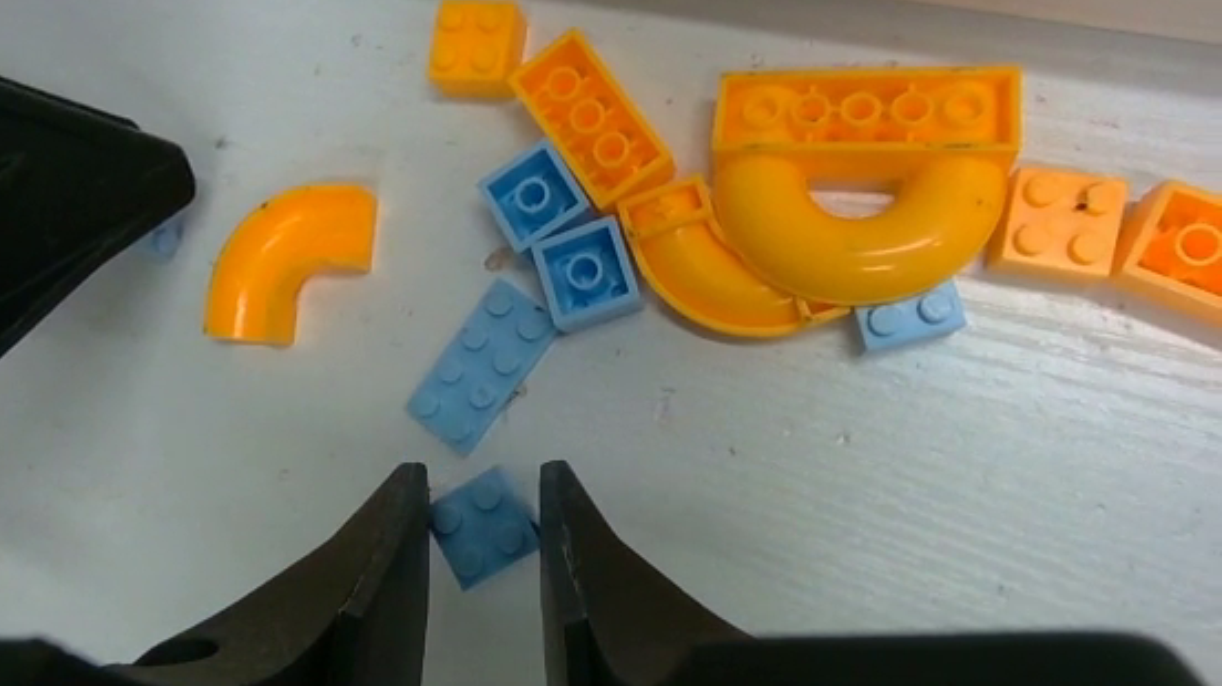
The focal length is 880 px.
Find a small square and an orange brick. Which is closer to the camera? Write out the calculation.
Small square: at (585, 264), depth ≈ 15.9 cm
Orange brick: at (1061, 220), depth ≈ 13.8 cm
Comparison: 13.8 < 15.9
Closer: orange brick
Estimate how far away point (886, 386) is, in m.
0.151
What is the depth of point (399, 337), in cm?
17.7
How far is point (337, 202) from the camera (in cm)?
17.6
